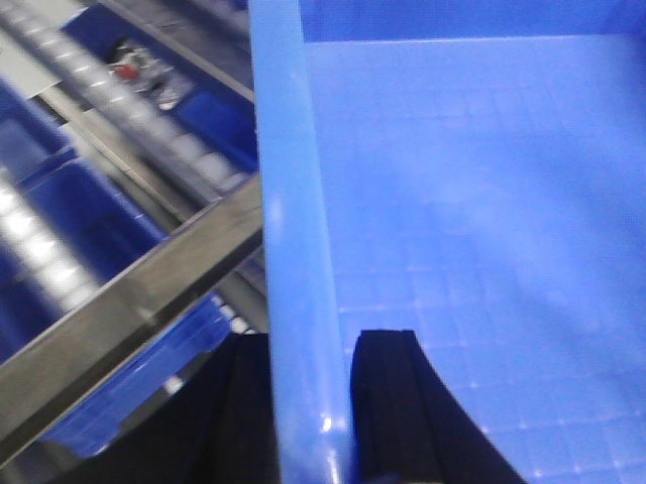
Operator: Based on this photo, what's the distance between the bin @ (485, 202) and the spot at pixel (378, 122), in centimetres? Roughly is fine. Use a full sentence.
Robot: The Euclidean distance from the bin @ (485, 202) to the spot at pixel (378, 122) measures 8cm.
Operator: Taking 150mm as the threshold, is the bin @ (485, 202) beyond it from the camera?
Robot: yes
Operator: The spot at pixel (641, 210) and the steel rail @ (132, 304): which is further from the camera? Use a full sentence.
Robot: In this photo, of the spot at pixel (641, 210) and the steel rail @ (132, 304), the more distant one is the steel rail @ (132, 304).
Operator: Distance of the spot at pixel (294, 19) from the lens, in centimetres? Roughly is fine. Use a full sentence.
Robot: The depth of the spot at pixel (294, 19) is 16cm.
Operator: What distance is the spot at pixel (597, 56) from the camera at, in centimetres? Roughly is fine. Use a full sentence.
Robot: From the viewpoint of this photo, the spot at pixel (597, 56) is 36cm away.
